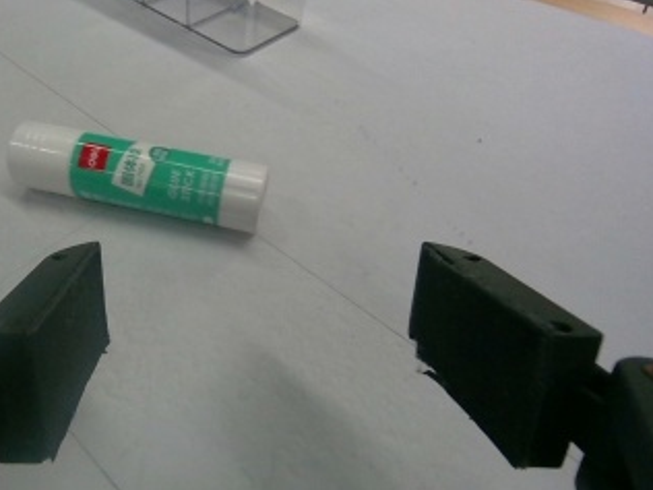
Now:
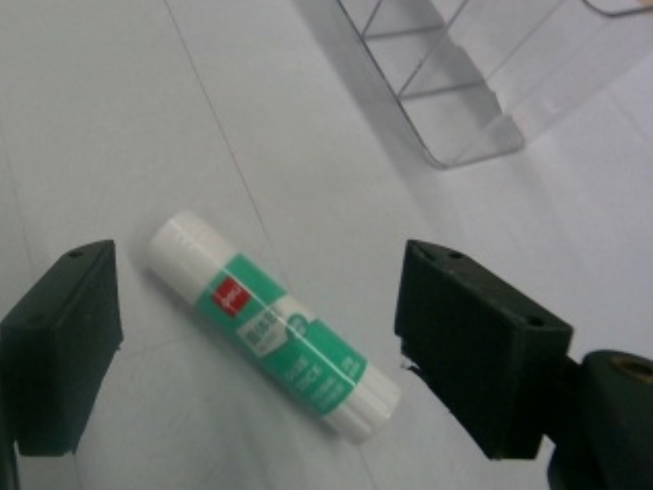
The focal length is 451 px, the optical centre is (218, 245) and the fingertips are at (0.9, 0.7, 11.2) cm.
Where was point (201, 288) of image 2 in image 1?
[66, 169]
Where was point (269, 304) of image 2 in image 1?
[127, 150]
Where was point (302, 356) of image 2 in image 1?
[173, 170]
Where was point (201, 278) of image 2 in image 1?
[62, 161]
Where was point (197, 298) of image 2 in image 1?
[69, 180]
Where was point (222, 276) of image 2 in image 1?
[78, 148]
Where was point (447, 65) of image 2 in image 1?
out of view
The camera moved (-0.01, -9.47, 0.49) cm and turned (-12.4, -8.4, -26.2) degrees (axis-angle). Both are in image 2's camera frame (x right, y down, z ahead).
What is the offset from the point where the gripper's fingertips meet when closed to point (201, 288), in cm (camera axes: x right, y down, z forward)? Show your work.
Same point in image 1: (66, 169)
Lens distortion: small
Without the rotation = (66, 169) rotated by (12.4, 8.4, 26.2) degrees = (199, 22)
Shift in y = 22 − 288 = -266 px
Pixels from centre = 22 − 245 = -223 px
Depth = (focal length × move down − pixels from centre × move ahead) / shift = (451 × (-9.47) − (-223) × 0.49) / (-266) = (-4270.97 − (-109.27)) / (-266) = -4161.7 / (-266) = 15.6 cm
Right of the camera = (x − centre x) × depth / focal length = (201 − 218) × 15.6 / 451 = -0.6 cm
Down from the camera = (y − centre y) × depth / focal length = (288 − 245) × 15.6 / 451 = 1.5 cm
Offset = (right, down, depth) − fingertips = (-0.6, 1.5, 15.6) − (0.9, 0.7, 11.2) = (-1.5, 0.8, 4.4) cm
Between the fingers? no
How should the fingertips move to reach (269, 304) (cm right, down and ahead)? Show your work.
Same point in image 1: (127, 150)
Lens distortion: small
Without the rotation = (127, 150) rotated by (12.4, 8.4, 26.2) degrees = (265, 28)
Shift in y = 28 − 304 = -276 px
Pixels from centre = 28 − 245 = -217 px
Depth = (focal length × move down − pixels from centre × move ahead) / shift = (451 × (-9.47) − (-217) × 0.49) / (-276) = (-4270.97 − (-106.33)) / (-276) = -4164.64 / (-276) = 15.1 cm
Right of the camera = (x − centre x) × depth / focal length = (269 − 218) × 15.1 / 451 = 1.7 cm
Down from the camera = (y − centre y) × depth / focal length = (304 − 245) × 15.1 / 451 = 2.0 cm
Offset = (right, down, depth) − fingertips = (1.7, 2.0, 15.1) − (0.9, 0.7, 11.2) = (0.8, 1.3, 3.9) cm
Between the fingers? no
